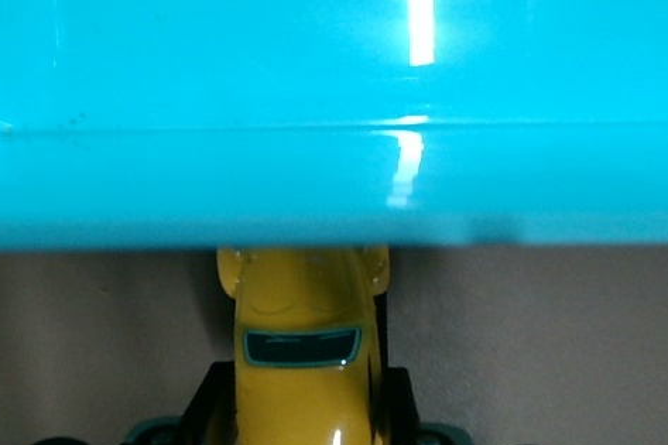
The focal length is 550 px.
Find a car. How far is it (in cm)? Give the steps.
Location: (308, 369)
Edges: (236, 391), (378, 390)
Apparent size = √((378 - 236)² + (391 - 390)²) = 142 px
Physical size ≈ 3.6 cm
Distance = focal length · physical size / apparent size = 550 · 3.6 / 142 = 13.9 cm
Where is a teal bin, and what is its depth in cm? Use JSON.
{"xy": [158, 55], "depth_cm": 16.0}
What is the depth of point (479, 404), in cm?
17.9
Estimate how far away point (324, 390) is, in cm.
13.1
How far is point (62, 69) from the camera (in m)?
0.16
